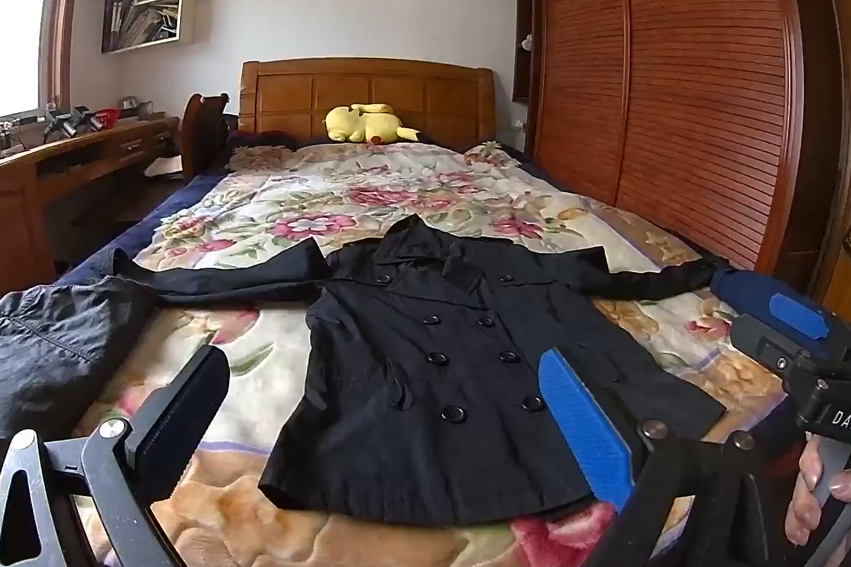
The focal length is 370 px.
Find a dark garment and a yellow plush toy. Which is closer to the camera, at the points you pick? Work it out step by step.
Dark garment: pixel (420, 419), depth ≈ 32.7 cm
Yellow plush toy: pixel (373, 123), depth ≈ 176.6 cm
Comparison: 32.7 < 176.6
Answer: dark garment
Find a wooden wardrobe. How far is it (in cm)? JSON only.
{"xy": [685, 91], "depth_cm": 75.1}
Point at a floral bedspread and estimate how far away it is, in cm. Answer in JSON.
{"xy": [336, 194], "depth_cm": 117.5}
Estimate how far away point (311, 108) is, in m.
1.892
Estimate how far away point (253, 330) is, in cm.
48.2
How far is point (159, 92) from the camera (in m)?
1.833
